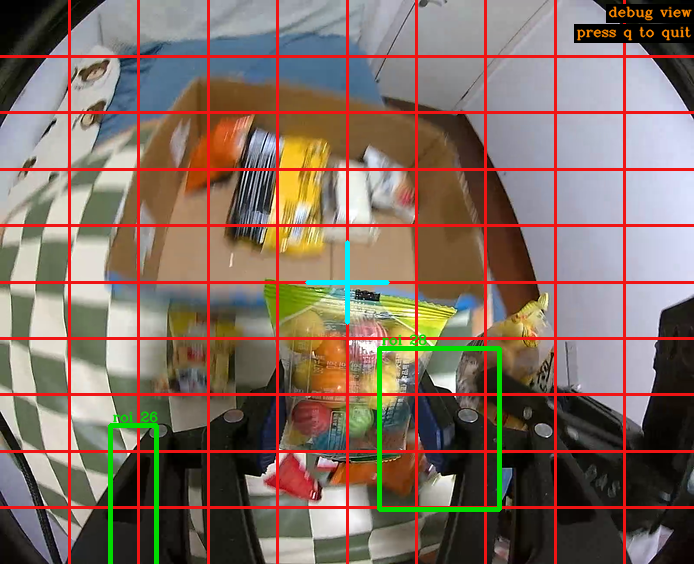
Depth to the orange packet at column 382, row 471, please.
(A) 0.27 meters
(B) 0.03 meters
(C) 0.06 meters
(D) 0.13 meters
(A)
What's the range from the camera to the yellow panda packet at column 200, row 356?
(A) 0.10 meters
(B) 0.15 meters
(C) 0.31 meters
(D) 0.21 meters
(D)
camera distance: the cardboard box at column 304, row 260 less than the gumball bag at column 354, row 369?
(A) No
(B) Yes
(A)
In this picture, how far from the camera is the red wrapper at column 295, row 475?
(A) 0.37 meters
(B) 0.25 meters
(B)
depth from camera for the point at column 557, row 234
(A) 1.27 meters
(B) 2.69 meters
(A)
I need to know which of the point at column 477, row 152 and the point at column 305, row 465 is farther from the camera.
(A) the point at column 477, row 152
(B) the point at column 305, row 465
(A)
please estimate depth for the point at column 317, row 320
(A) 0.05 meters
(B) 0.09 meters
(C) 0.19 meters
(B)
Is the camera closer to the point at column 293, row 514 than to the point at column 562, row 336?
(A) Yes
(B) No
(A)
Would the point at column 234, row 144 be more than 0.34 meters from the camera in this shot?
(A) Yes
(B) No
(B)
